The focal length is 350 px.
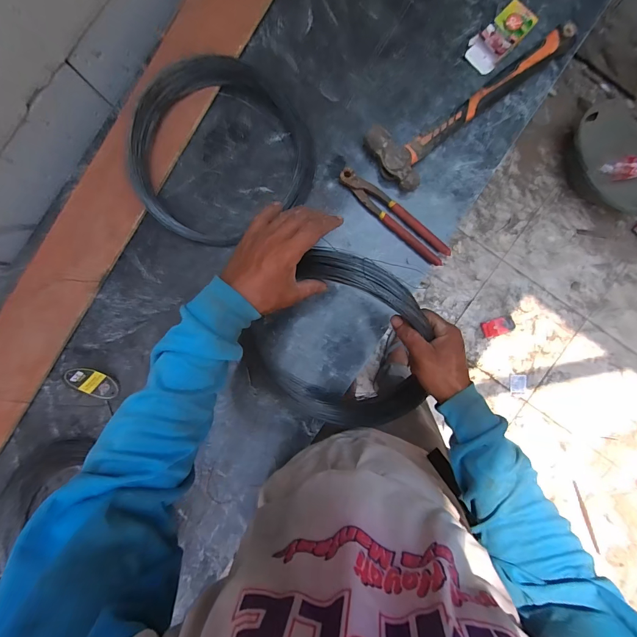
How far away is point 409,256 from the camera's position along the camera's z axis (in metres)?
0.58

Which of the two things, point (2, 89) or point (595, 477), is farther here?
point (595, 477)

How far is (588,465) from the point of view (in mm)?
1322

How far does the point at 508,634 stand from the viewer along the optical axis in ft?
0.74

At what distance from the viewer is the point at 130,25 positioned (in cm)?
64.6

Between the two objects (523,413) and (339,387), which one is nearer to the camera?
(339,387)

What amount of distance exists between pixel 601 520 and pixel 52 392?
179.3 cm

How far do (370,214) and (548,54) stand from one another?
0.36m

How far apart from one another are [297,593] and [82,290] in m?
0.58

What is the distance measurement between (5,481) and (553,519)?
83.0cm

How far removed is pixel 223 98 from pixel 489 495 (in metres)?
0.69

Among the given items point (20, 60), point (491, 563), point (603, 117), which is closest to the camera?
point (491, 563)

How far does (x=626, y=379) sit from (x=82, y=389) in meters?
1.71

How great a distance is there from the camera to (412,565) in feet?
0.92

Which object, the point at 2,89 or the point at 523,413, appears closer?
the point at 2,89

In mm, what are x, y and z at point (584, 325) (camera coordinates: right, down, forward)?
(1006, 27, 1308)

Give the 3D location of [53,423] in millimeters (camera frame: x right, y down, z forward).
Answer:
(-467, 185, 610)

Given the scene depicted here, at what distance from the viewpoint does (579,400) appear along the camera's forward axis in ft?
4.28

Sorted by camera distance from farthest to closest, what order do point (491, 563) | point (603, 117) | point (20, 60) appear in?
point (603, 117), point (20, 60), point (491, 563)

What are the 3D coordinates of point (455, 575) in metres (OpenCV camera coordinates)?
(0.112, 0.211, 0.284)

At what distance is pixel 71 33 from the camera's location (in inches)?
22.59

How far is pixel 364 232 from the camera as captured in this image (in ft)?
1.91

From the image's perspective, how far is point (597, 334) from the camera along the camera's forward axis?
1.30 meters
